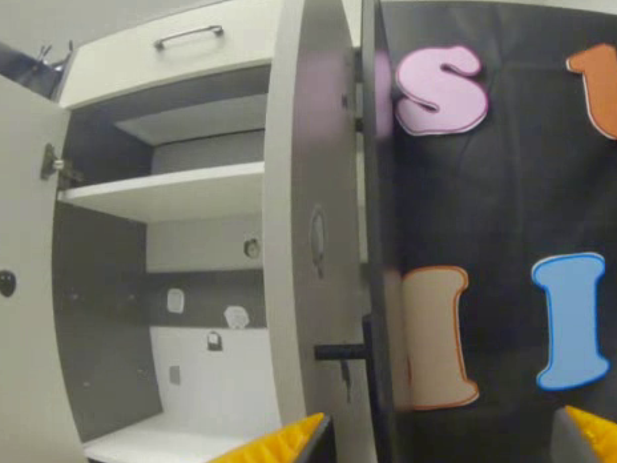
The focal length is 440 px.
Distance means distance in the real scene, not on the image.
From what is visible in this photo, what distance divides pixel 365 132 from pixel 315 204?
0.699ft

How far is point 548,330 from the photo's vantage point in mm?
649

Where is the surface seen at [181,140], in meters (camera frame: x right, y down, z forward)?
(-0.279, -0.213, 0.870)

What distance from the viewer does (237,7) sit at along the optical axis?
1.873ft

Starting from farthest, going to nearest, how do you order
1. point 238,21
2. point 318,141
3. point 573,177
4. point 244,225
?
point 244,225 > point 573,177 > point 238,21 > point 318,141

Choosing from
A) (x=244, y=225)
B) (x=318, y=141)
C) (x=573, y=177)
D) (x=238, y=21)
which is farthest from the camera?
(x=244, y=225)

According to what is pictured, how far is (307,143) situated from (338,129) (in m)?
0.111

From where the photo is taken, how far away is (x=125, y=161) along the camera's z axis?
2.651 feet

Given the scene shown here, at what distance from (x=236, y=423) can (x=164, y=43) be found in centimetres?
77.3

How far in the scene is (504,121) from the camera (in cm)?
72.8

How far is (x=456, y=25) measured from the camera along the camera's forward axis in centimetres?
81.6

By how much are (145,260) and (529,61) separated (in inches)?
36.60

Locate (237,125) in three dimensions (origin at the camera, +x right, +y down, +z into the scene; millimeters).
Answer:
(-145, -225, 795)

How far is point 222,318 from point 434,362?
1.344 feet

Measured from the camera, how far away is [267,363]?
77.3cm

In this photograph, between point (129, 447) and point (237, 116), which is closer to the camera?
point (129, 447)

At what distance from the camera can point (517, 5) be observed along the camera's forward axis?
790 mm

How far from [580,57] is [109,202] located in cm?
95.9

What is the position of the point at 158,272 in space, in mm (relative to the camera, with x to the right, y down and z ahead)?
(-319, 91, 860)

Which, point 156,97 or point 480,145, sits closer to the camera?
point 156,97

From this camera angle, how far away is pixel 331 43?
0.337m

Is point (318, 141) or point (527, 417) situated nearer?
point (318, 141)

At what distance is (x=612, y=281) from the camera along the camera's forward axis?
2.031 feet
